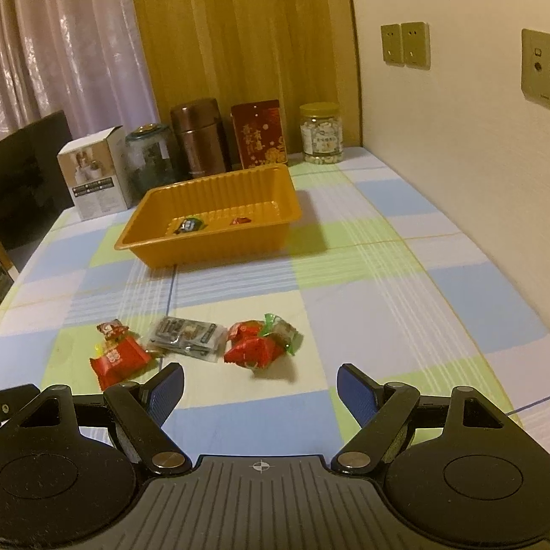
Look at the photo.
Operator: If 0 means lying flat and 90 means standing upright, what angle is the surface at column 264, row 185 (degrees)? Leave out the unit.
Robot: 77
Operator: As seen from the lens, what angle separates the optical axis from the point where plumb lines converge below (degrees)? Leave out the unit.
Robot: 50
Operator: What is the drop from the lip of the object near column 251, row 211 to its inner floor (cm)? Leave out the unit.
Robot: 6
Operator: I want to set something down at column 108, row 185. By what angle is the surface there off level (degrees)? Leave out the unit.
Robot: 90
